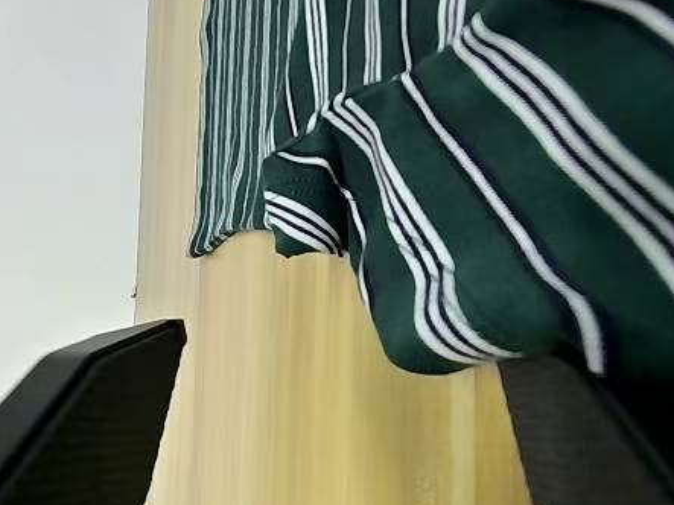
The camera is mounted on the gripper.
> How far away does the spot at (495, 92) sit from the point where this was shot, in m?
0.093 m
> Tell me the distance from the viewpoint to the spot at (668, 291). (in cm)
6.9 cm
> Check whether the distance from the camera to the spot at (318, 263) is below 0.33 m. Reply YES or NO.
YES
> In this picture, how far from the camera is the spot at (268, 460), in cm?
20.0 cm
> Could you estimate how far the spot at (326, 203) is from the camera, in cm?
13.0 cm
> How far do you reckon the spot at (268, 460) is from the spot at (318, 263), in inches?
3.7 in
